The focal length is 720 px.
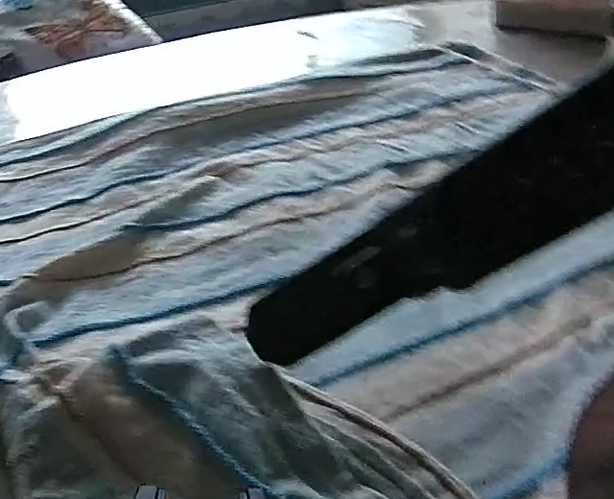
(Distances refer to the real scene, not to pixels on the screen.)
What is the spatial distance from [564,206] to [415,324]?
155 millimetres

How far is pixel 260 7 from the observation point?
80.43 inches

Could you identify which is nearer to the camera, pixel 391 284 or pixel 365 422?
pixel 391 284

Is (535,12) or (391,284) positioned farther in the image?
(535,12)

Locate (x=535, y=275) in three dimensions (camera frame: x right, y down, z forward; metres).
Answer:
(0.093, 0.009, 0.279)

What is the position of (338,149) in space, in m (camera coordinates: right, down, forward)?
(0.018, -0.056, 0.401)

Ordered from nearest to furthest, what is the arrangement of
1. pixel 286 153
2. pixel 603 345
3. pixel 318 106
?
pixel 603 345
pixel 286 153
pixel 318 106

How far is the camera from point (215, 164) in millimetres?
385

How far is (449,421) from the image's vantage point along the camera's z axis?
0.208m

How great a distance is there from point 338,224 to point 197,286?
0.075m

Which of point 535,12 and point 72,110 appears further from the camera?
point 535,12

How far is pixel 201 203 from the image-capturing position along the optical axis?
349mm

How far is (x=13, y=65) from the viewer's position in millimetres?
1420

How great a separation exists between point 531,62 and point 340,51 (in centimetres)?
16.2

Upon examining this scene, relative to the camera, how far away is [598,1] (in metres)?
0.637

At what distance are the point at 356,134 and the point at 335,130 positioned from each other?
14 mm

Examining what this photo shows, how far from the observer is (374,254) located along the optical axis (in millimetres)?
120

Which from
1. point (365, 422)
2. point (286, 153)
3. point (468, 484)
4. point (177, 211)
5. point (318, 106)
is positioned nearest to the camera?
point (468, 484)

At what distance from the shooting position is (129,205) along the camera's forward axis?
1.153 ft

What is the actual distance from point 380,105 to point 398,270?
0.359 meters

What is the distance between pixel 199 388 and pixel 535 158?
127mm

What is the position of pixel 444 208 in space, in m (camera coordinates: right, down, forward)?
(0.022, -0.007, 0.111)

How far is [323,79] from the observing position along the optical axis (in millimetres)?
498
